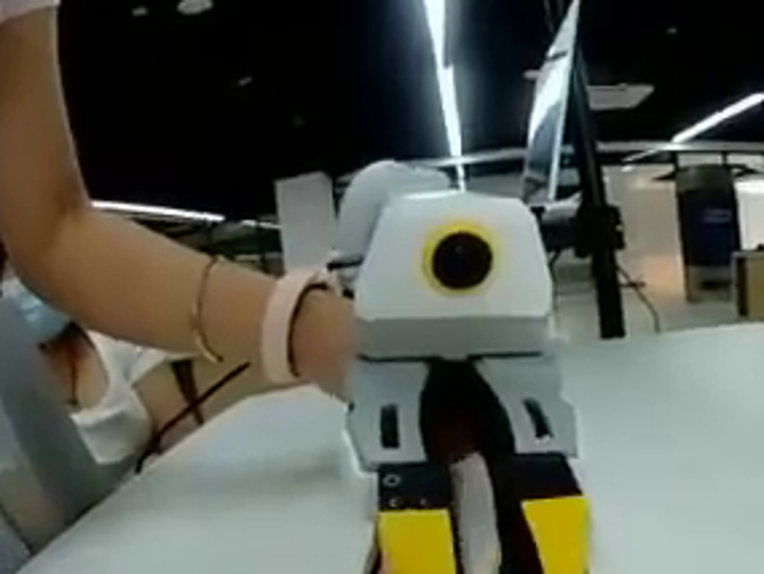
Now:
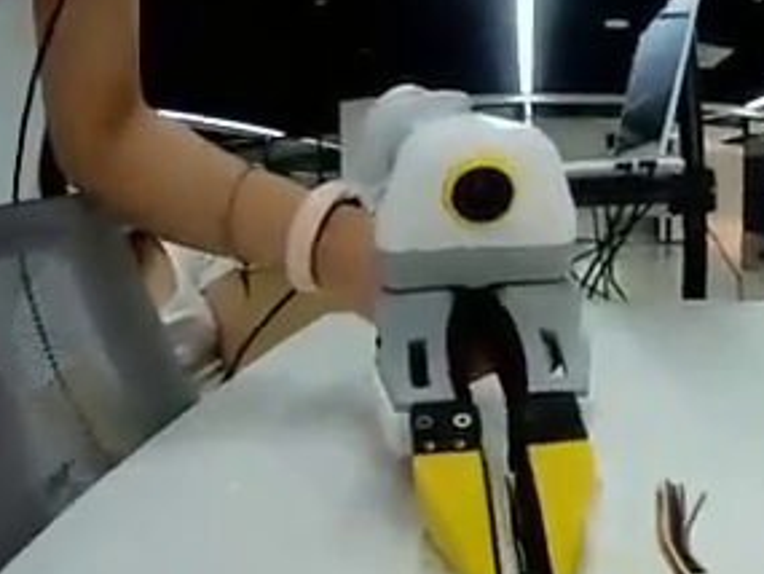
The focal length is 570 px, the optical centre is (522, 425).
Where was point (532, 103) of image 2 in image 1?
[463, 164]
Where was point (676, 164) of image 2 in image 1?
[568, 207]
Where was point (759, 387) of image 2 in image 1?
[648, 420]
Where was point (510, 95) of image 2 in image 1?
[442, 158]
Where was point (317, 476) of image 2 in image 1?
[201, 554]
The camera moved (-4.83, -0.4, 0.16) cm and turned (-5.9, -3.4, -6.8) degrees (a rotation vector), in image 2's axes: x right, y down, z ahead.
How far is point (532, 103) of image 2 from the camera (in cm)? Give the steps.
Match in image 1: (463, 164)
Lens distortion: too large to triangulate
Depth ≈ 522.4 cm
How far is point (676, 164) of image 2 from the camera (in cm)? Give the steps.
Match in image 1: (568, 207)
Lens distortion: too large to triangulate
Depth ≈ 53.2 cm
